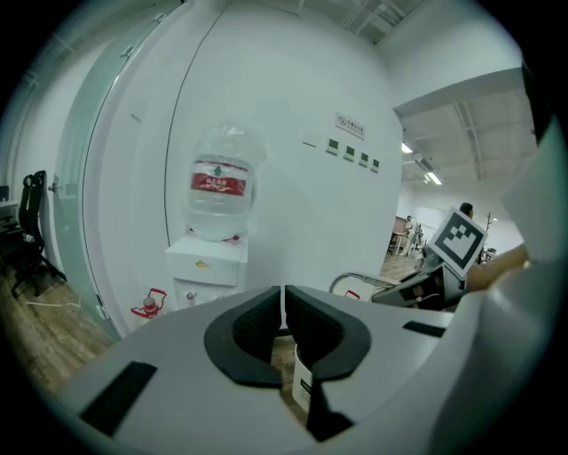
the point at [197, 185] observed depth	15.0 in
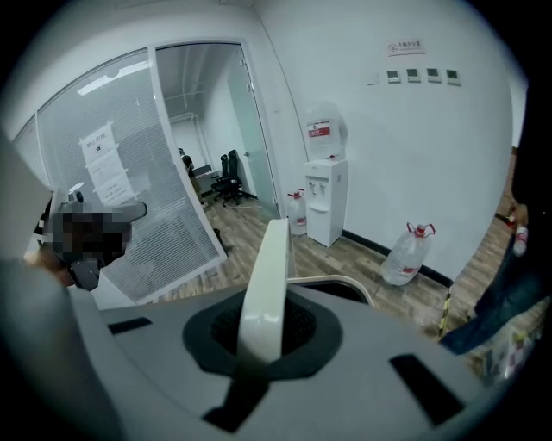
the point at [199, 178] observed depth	138.9 in
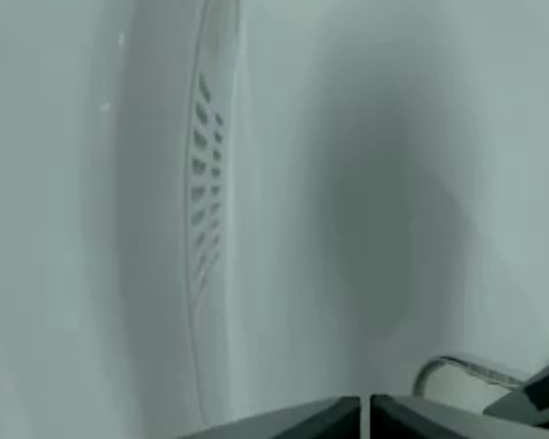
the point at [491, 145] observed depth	13.5 in
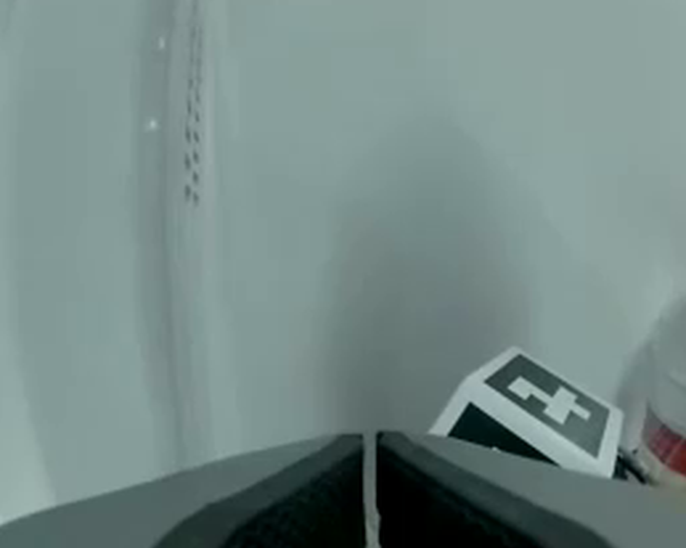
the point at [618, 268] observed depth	19.4 in
